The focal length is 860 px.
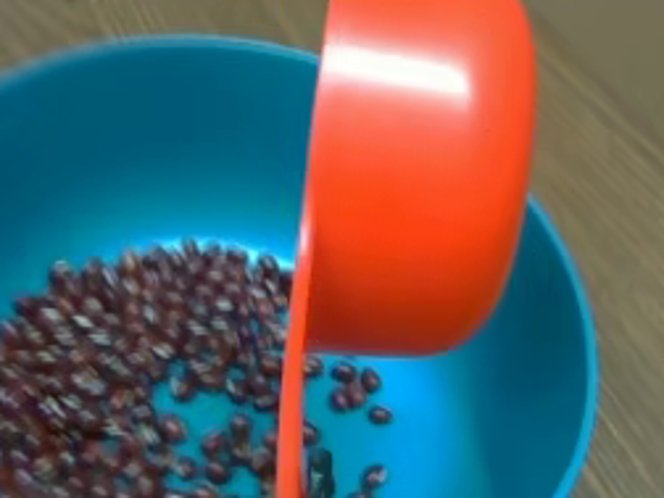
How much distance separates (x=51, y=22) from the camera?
399 millimetres

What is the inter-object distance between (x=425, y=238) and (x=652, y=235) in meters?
0.313

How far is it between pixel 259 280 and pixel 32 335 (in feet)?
0.231

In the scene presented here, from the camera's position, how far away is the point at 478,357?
0.237 meters

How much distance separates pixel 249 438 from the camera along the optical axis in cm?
23.4

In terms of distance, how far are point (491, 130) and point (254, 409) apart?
0.147 metres

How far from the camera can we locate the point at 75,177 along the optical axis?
247 millimetres

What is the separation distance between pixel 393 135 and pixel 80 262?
0.547ft

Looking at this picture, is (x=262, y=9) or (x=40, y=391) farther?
(x=262, y=9)

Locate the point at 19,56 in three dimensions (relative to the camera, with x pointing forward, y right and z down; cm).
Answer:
(37.9, -13.9, -8.6)

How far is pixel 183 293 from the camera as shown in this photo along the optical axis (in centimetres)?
25.8

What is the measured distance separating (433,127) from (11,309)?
0.530 feet

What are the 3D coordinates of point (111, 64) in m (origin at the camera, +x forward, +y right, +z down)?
(0.235, -0.061, -0.051)

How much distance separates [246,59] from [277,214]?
0.051 m

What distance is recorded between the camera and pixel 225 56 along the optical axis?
0.804ft

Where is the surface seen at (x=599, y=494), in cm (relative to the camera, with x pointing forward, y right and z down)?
(29.9, 9.3, 8.6)

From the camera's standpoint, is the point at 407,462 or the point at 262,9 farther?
the point at 262,9

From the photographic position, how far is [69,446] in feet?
0.717

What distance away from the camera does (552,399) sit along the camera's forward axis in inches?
7.90

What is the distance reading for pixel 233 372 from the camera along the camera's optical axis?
0.246m
